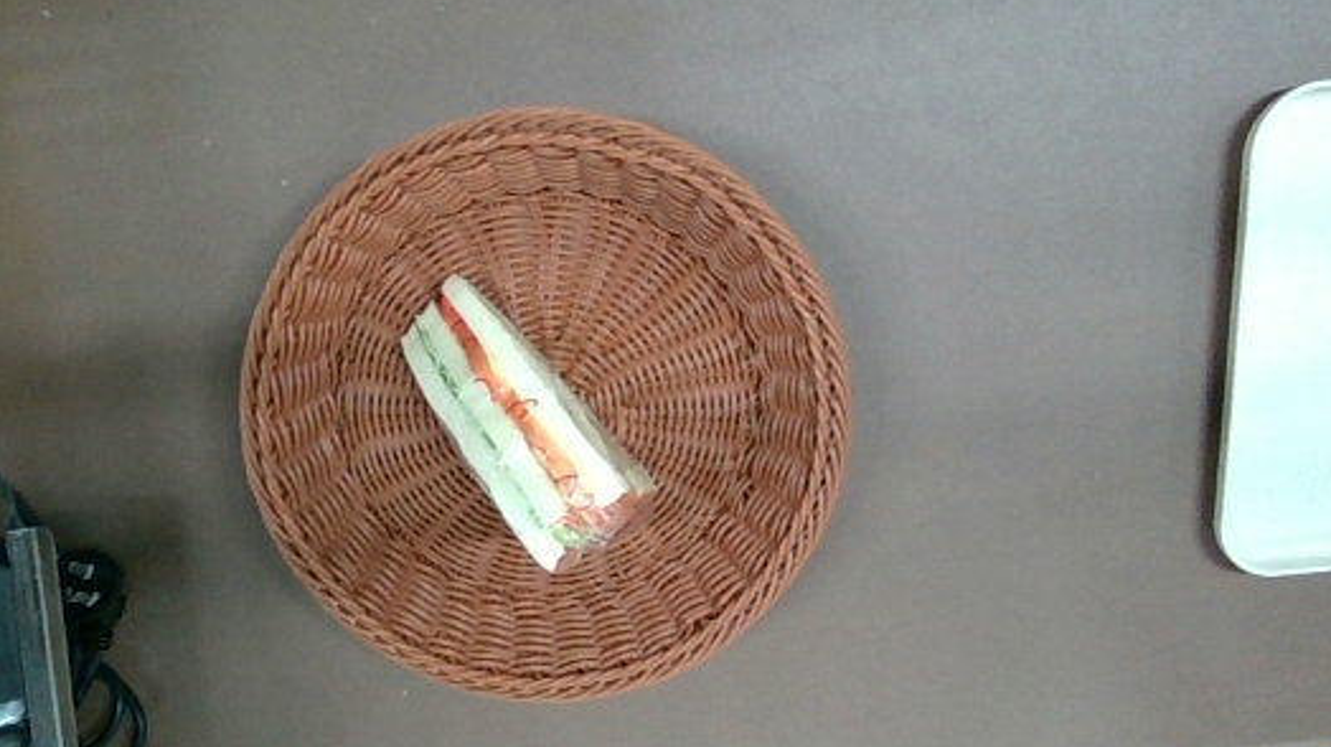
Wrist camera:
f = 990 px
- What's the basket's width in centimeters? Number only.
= 28.9
